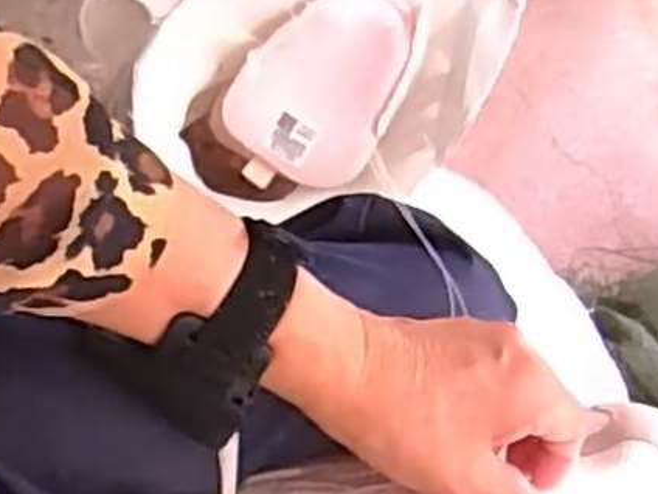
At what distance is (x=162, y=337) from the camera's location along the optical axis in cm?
35.7

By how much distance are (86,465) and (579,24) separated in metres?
0.738

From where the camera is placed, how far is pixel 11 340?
43.4cm

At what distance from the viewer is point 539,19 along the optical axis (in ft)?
3.313

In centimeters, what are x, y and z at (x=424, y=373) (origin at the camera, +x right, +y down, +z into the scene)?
(3.4, 4.5, 38.0)

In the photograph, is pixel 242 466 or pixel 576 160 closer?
pixel 242 466

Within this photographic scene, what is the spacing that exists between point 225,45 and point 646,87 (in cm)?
54.5

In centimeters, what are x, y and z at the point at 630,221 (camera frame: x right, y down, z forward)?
(27.0, -2.3, 94.3)

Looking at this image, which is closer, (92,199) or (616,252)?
(92,199)

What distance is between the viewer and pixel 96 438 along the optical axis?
17.09 inches

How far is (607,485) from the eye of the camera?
0.453 metres

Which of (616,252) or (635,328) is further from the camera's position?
(616,252)

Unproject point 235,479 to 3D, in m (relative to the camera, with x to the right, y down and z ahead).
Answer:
(-0.038, 0.094, 0.440)

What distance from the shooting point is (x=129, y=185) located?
326mm

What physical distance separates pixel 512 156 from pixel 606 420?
50.5 cm

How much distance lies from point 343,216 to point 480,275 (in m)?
0.073

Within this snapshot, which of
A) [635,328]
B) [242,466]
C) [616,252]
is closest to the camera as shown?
[242,466]

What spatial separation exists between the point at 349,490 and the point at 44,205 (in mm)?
193

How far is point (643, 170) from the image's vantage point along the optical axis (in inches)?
37.90

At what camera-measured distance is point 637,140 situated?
0.975 m

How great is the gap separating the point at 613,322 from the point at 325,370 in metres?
0.487

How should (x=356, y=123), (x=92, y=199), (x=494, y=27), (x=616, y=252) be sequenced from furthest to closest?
1. (x=616, y=252)
2. (x=356, y=123)
3. (x=494, y=27)
4. (x=92, y=199)

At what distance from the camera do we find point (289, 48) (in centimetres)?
58.3
